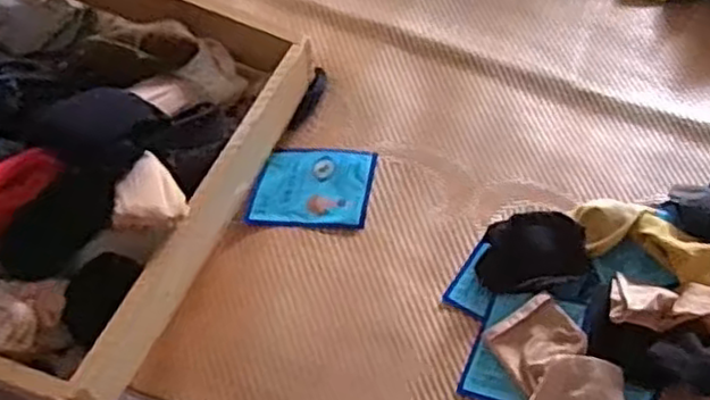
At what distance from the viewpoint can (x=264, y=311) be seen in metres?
0.669

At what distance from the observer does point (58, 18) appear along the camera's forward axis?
31.44 inches

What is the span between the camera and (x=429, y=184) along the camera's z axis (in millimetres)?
725

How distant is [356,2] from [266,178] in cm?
26.0

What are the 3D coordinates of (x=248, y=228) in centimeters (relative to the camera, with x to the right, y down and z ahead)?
(-8.8, 2.7, 72.7)

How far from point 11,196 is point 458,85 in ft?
1.327

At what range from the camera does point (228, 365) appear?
64.9 cm

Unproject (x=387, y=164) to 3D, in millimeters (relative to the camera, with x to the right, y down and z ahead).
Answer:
(37, -34, 742)

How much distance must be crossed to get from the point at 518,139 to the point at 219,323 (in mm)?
327

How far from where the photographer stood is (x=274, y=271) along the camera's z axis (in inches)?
27.23

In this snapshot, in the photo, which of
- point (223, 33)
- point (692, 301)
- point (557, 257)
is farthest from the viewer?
point (223, 33)

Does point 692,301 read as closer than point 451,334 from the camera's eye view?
Yes

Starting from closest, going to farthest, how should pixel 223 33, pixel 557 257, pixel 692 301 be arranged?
pixel 692 301 → pixel 557 257 → pixel 223 33

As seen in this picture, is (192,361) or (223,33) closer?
(192,361)

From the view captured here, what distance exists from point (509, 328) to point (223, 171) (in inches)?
10.97

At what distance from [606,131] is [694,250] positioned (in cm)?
18.3

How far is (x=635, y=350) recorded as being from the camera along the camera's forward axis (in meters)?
0.569

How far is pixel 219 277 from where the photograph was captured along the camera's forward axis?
69.6cm

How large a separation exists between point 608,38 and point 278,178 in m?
0.392

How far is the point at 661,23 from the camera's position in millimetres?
813

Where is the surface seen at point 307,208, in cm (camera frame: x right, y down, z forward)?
(-3.7, 0.8, 72.5)

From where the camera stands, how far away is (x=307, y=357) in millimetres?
645

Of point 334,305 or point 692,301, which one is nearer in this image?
point 692,301
